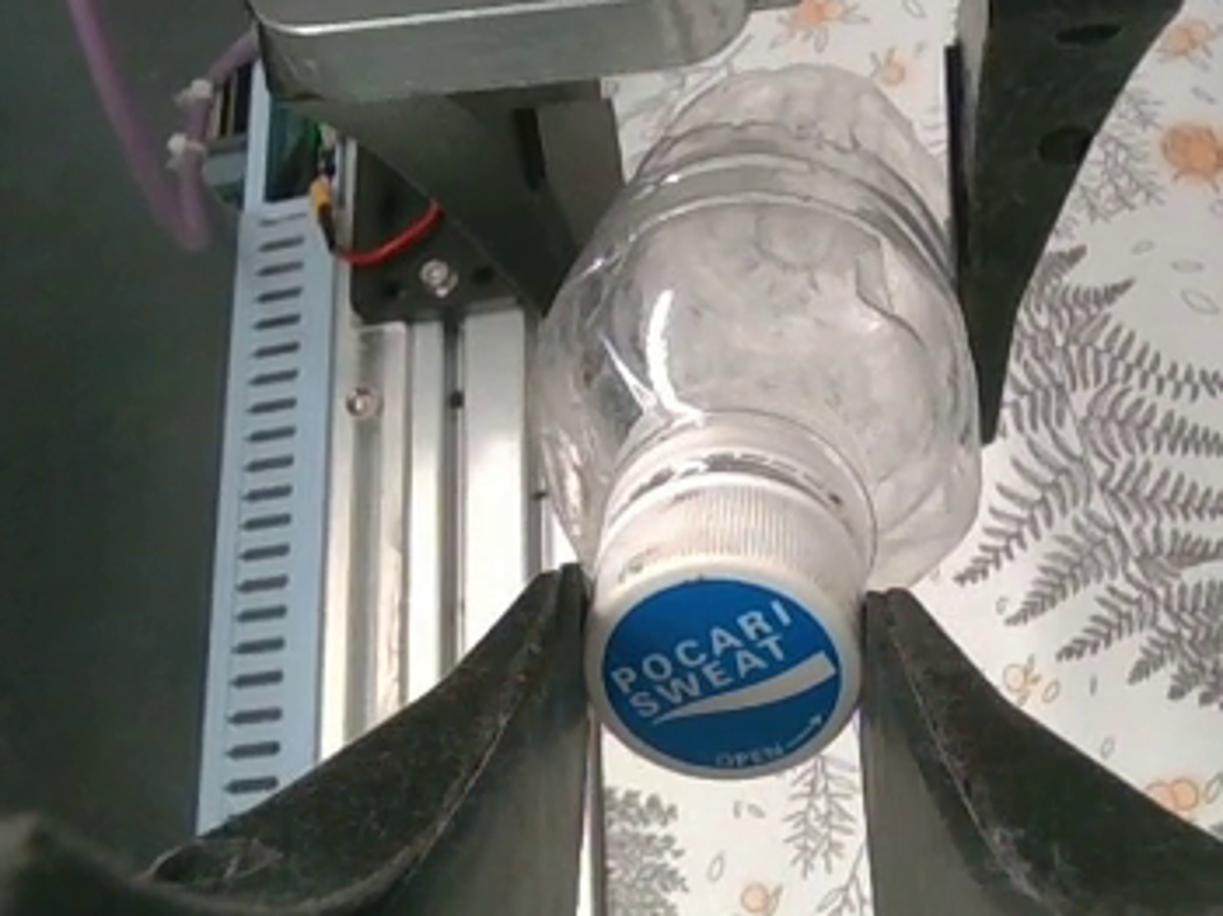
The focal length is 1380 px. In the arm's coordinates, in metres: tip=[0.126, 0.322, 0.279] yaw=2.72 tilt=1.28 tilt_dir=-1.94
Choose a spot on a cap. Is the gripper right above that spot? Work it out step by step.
Cap: at (728, 575)
Where the gripper would land: (731, 615)
Error right in the picture ≈ 0.003 m
Error up in the picture ≈ 0.000 m
Picture right, in the arm's axes = (cos(yaw), sin(yaw)) = (cos(2.72), sin(2.72)) = (-0.912, 0.409)
Picture up, in the arm's axes = (-sin(yaw), cos(yaw)) = (-0.409, -0.912)
Move = error right × picture right + error up × picture up = 0.003 × (-0.912, 0.409) + 0.000 × (-0.409, -0.912) = (-0.003, 0.001) m
New position = tip + move = (0.126, 0.322) + (-0.003, 0.001) = (0.123, 0.323) m
Length of the move = √((-0.003)² + 0.001²) = 0.003 m
Lined up (within 0.02 m)? 0.003 < 0.02, so yes
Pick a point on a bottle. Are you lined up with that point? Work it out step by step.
Bottle: at (753, 365)
Where the gripper would land: (731, 615)
Error right in the picture ≈ 0.001 m
Error up in the picture ≈ 0.034 m
Picture right, in the arm's axes = (cos(yaw), sin(yaw)) = (cos(2.72), sin(2.72)) = (-0.912, 0.409)
Picture up, in the arm's axes = (-sin(yaw), cos(yaw)) = (-0.409, -0.912)
Move = error right × picture right + error up × picture up = 0.001 × (-0.912, 0.409) + 0.034 × (-0.409, -0.912) = (-0.015, -0.031) m
New position = tip + move = (0.126, 0.322) + (-0.015, -0.031) = (0.111, 0.291) m
Length of the move = √((-0.015)² + (-0.031)²) = 0.034 m
Lined up (within 0.02 m)? 0.034 ≥ 0.02, so no
